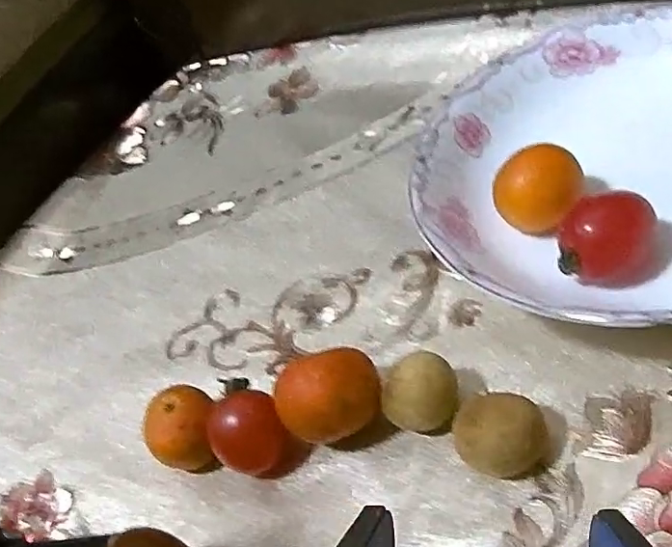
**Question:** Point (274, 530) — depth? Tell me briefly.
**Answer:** Seen from the camera, point (274, 530) lies at a depth of 21.8 cm.

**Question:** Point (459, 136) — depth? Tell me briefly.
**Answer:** Seen from the camera, point (459, 136) lies at a depth of 27.7 cm.

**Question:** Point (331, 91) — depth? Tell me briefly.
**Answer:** Seen from the camera, point (331, 91) lies at a depth of 38.8 cm.

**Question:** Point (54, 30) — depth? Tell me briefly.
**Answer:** Seen from the camera, point (54, 30) lies at a depth of 45.3 cm.

